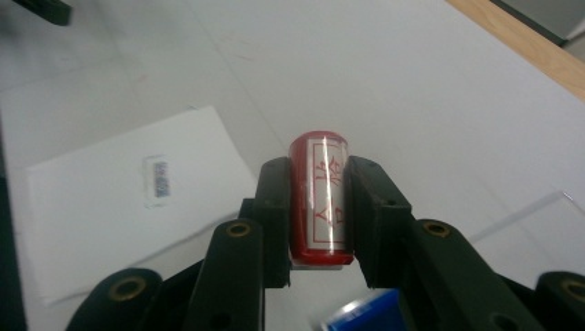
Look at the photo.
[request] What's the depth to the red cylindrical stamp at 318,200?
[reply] Roughly 3.5in.
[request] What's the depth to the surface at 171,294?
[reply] Roughly 2.5in.
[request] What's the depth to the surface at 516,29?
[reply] Roughly 15.3in.
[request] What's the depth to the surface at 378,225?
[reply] Roughly 2.9in.
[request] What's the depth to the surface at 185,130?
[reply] Roughly 9.9in.
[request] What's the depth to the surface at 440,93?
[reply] Roughly 11.8in.
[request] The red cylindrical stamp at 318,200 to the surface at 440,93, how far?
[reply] Roughly 10.5in.
